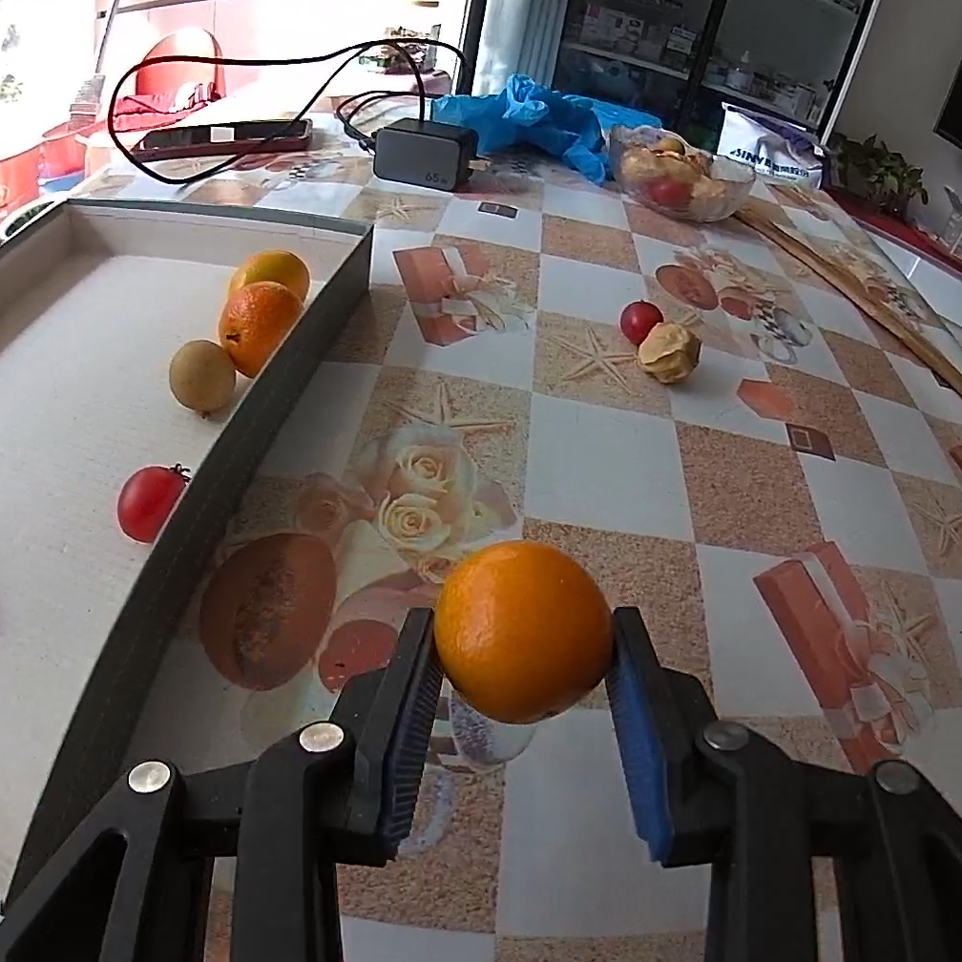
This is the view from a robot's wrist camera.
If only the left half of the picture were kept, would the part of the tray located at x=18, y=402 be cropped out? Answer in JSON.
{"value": "no"}
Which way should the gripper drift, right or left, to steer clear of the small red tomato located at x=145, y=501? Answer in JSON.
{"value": "right"}
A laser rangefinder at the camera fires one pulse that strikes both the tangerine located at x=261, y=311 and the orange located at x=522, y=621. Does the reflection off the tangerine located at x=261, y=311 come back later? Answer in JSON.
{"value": "yes"}
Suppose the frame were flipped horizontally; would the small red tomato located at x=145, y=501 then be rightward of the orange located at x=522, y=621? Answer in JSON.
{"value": "yes"}
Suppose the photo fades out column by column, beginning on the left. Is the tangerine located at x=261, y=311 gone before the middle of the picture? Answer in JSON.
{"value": "yes"}
